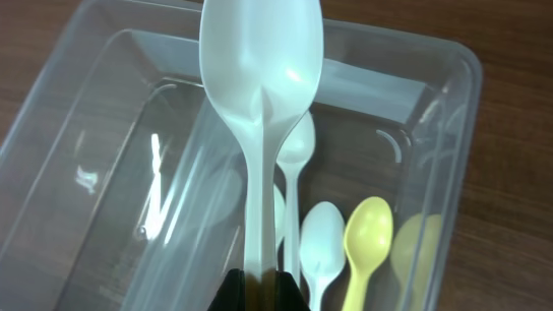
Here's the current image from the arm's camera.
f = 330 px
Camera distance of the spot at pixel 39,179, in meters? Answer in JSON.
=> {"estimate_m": 0.230}
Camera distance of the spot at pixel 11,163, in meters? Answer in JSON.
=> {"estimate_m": 0.209}
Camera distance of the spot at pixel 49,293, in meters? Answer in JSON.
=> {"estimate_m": 0.271}
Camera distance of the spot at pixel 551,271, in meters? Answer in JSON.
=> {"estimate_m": 0.229}
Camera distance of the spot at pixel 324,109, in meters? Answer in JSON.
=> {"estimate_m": 0.288}
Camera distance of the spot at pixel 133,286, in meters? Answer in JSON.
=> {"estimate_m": 0.264}
